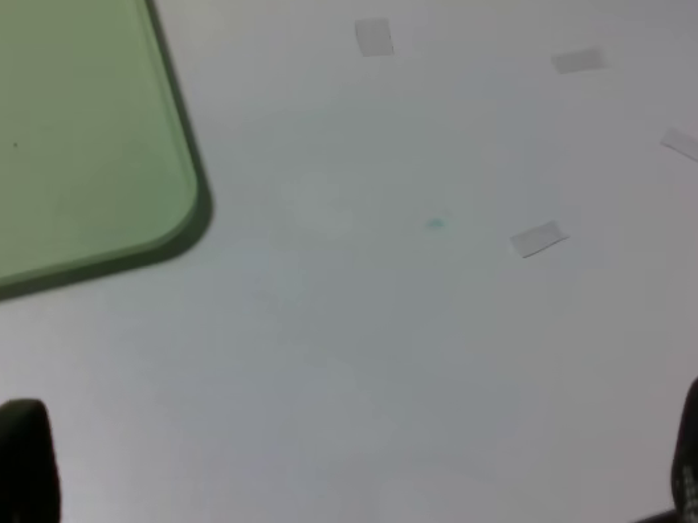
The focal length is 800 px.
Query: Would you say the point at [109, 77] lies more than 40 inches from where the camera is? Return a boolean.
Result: False
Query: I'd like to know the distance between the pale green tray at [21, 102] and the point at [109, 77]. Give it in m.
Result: 0.048 metres
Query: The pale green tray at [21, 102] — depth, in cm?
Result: It's about 42.9 centimetres away.
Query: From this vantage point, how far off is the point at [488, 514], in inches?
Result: It's 13.6 inches away.
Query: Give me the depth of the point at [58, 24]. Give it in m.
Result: About 0.457 metres.
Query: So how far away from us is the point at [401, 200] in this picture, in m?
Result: Somewhere near 0.419 metres.
